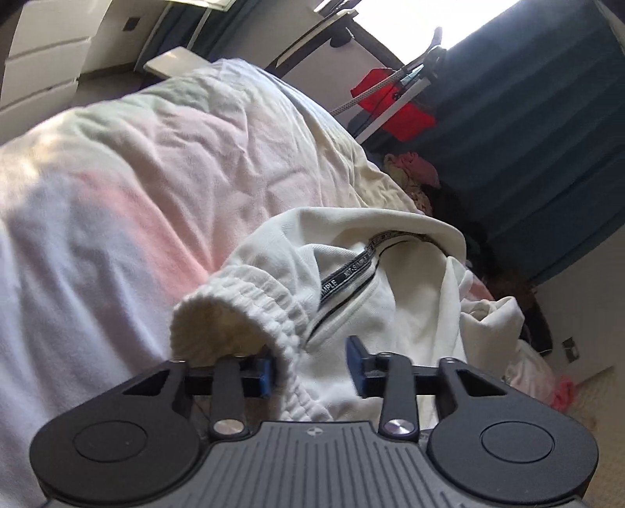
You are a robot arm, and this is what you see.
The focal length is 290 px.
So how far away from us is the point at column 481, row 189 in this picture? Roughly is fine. Somewhere near 1540 mm.
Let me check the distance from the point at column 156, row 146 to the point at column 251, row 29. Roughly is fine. I'd say 1814 mm.
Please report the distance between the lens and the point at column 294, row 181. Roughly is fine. Maybe 342 mm.
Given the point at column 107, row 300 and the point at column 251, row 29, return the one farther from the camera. The point at column 251, row 29 is more distant.
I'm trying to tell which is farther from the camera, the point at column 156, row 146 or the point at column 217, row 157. That's the point at column 217, row 157.
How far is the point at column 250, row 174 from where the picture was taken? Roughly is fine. About 280 mm from the camera.
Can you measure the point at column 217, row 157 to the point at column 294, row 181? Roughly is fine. roughly 107 mm
